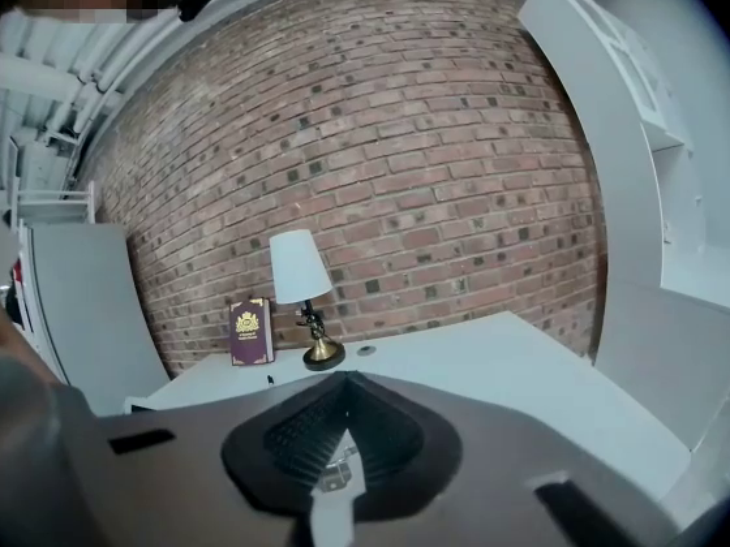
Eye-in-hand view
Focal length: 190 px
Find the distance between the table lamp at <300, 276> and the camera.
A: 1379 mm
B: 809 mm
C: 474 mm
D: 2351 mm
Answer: C
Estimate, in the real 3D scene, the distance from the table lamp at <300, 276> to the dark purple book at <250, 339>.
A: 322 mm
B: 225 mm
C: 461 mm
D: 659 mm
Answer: A
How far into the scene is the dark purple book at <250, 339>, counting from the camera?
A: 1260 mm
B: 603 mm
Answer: B
